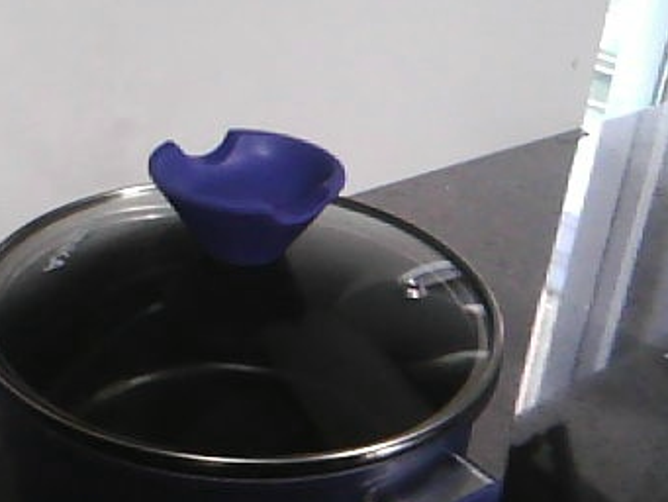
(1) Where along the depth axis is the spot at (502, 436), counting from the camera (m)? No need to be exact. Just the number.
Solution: 0.51
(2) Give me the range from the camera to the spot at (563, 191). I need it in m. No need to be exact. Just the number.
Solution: 0.78
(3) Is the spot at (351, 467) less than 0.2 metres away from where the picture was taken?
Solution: no
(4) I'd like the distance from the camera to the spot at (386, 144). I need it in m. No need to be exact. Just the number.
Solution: 0.73
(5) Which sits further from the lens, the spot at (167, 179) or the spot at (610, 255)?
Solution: spot at (610, 255)
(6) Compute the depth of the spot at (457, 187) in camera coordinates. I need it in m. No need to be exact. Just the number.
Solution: 0.76
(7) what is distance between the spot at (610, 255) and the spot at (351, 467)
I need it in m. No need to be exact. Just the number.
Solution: 0.49
